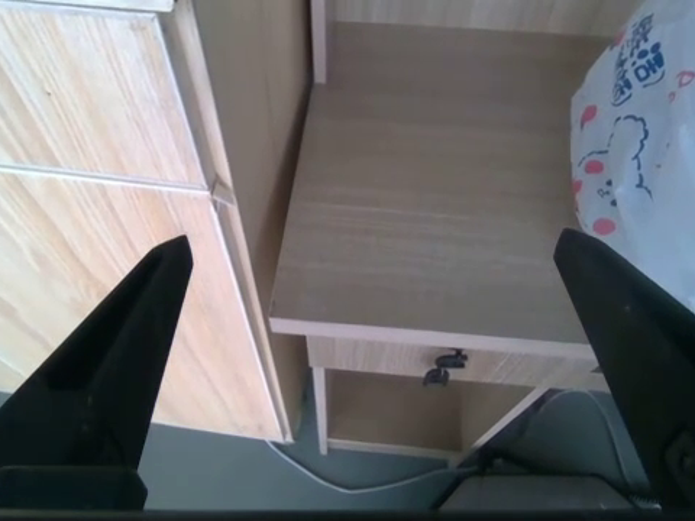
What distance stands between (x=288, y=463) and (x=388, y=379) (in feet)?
0.928

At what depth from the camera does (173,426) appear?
3.433 feet

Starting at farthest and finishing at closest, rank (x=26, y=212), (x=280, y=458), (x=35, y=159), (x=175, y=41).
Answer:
(x=280, y=458)
(x=26, y=212)
(x=35, y=159)
(x=175, y=41)

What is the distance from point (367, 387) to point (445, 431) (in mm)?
177

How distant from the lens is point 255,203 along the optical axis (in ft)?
1.445

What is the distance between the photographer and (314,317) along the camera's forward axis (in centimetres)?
41.6

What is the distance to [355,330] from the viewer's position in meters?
0.417

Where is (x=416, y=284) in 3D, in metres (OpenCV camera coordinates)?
(0.062, 0.022, 0.440)

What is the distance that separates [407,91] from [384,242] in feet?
0.782

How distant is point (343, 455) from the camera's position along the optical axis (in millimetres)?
1030

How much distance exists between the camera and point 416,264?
1.486ft

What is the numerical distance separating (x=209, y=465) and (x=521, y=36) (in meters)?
0.982

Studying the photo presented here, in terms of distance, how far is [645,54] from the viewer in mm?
429

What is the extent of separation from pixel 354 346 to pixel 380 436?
1.734 ft

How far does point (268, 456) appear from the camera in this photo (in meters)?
1.021

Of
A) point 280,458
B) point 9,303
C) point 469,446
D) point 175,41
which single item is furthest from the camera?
point 280,458

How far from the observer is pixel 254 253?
45.7cm

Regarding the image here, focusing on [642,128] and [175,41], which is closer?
[175,41]

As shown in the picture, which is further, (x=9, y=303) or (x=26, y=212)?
(x=9, y=303)

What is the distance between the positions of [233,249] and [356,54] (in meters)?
0.361

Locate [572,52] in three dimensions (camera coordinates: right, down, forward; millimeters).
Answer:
(305, -283, 667)

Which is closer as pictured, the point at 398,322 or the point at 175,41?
the point at 175,41

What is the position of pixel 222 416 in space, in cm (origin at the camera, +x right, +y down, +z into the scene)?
(-23.5, 29.1, 87.6)
